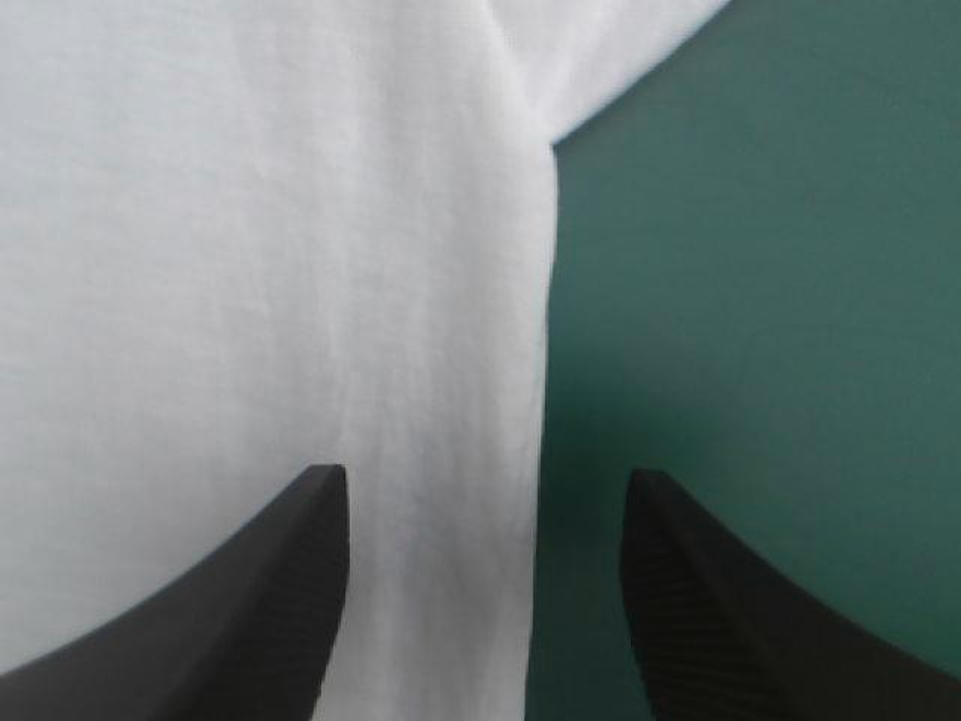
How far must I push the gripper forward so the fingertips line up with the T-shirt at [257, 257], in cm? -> around 3.1 cm
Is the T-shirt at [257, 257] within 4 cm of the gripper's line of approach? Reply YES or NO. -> NO
